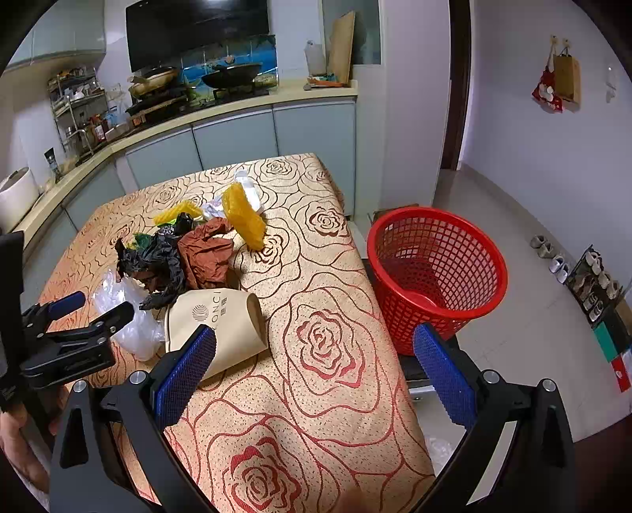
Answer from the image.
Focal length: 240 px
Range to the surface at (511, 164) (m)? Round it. 1.38 m
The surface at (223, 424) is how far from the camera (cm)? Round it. 16 cm
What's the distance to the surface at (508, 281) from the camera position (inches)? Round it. 41 in
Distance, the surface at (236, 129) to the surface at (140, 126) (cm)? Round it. 64 cm
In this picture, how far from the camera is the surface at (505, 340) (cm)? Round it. 81 cm
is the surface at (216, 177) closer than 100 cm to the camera Yes
